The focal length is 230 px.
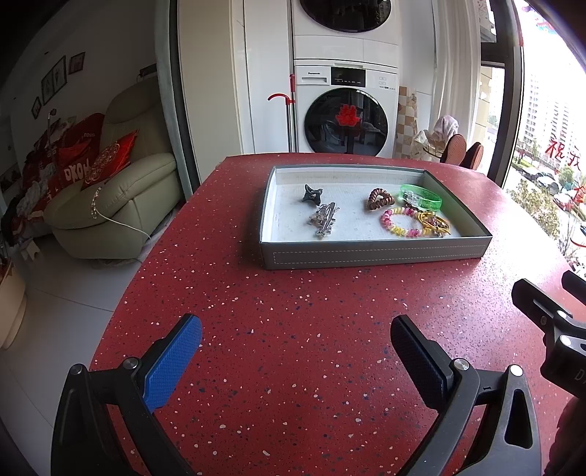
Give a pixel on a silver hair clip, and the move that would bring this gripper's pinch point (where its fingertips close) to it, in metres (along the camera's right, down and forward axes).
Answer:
(323,219), offset (0.036, -0.074, 0.149)

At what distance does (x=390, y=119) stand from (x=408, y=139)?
0.683ft

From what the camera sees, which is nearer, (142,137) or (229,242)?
(229,242)

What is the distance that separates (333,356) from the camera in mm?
164

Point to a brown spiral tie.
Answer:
(381, 199)

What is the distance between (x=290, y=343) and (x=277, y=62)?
1.355 metres

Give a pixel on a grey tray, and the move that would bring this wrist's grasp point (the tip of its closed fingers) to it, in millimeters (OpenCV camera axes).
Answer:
[373,256], offset (81, -29, 94)

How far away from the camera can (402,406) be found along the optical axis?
0.124 meters

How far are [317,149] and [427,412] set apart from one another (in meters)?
1.363

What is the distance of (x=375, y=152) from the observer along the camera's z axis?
124.6cm

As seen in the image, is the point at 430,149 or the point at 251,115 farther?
the point at 251,115

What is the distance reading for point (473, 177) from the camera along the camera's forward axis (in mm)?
455

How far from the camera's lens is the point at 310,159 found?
500mm

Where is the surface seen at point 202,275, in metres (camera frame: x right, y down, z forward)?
(-0.104, 0.028, 0.237)

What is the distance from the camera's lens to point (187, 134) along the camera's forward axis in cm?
93.7

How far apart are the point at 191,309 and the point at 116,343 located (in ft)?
0.320

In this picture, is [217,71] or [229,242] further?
[217,71]

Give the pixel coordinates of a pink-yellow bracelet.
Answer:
(400, 224)

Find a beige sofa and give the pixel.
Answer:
(117,205)

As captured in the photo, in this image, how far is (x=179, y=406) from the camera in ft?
0.422

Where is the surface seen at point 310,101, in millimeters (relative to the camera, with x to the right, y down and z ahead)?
(81, -833, 1068)

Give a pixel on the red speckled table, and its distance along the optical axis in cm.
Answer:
(311, 312), 19.7 cm

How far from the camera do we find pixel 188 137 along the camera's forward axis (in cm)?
94.8
